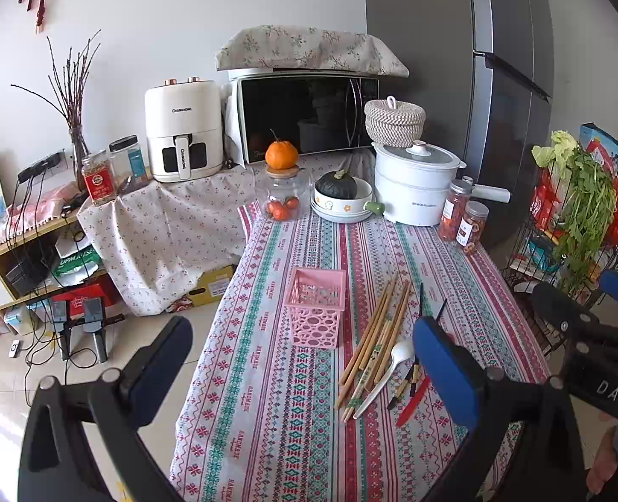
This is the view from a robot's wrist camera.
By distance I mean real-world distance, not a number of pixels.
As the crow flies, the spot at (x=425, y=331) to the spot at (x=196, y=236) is 31 inches.
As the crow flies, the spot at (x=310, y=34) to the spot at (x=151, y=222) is 27 inches.
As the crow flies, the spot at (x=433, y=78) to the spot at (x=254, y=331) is 36 inches.
